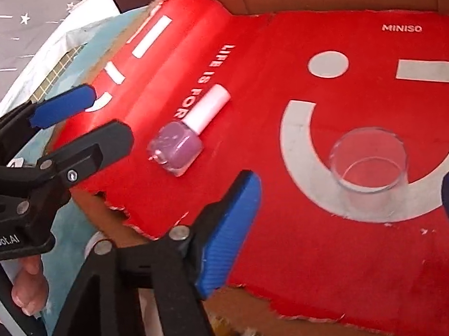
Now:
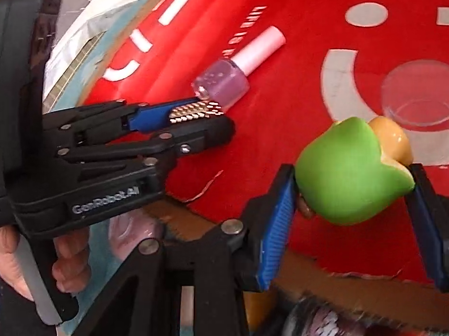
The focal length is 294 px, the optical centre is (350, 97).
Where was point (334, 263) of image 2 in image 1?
[285, 305]
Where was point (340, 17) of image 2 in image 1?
[303, 65]
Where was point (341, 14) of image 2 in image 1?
[304, 62]
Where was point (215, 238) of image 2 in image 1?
on the gripper
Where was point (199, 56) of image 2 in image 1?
[169, 93]
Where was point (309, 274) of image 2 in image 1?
[261, 316]
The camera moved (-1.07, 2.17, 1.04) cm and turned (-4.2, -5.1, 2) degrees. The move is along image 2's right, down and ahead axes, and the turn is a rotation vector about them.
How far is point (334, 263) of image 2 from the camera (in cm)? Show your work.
Same point in image 1: (285, 305)
Lens distortion: too large to triangulate
Estimated depth ≈ 11.5 cm
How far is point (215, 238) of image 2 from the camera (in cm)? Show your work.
Same point in image 1: it moves with the camera, so can't triangulate
Estimated depth ≈ 6.7 cm
